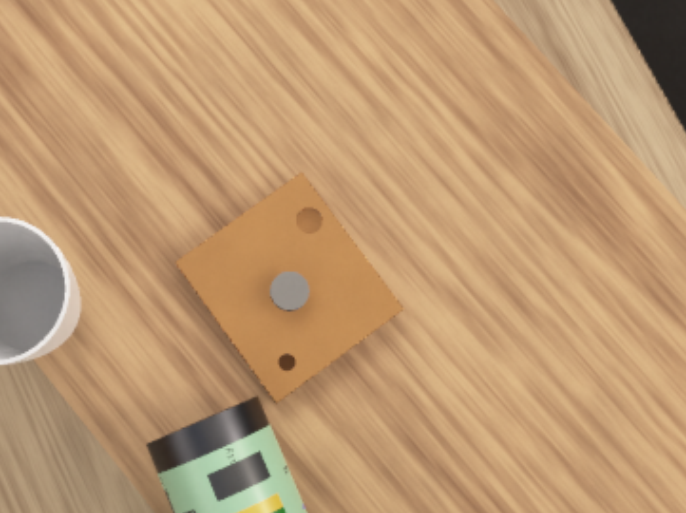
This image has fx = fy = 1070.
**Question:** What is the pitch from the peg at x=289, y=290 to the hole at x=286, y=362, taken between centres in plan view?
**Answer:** About 3.6 centimeters

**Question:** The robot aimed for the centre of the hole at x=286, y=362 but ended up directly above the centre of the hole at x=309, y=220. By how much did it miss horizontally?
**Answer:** About 7.5 centimeters

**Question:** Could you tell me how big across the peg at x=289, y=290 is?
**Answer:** About 2.0 centimeters

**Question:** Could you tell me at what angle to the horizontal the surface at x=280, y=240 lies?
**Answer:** About 0 deg

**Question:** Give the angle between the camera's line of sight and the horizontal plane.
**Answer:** About 81 deg

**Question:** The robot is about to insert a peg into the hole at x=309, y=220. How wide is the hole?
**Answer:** About 1.4 centimeters

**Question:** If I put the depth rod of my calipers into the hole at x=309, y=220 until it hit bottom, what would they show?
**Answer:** About 0.5 centimeters

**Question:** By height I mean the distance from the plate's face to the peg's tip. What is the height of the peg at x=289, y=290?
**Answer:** About 0.8 centimeters

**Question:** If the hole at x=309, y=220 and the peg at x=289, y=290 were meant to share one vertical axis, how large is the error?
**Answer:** About 3.9 centimeters

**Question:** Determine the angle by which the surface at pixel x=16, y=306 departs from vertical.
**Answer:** About 90 deg

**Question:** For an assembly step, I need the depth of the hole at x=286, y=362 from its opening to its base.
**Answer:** About 0.9 centimeters

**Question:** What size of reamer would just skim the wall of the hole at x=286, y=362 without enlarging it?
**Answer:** About 0.9 centimeters

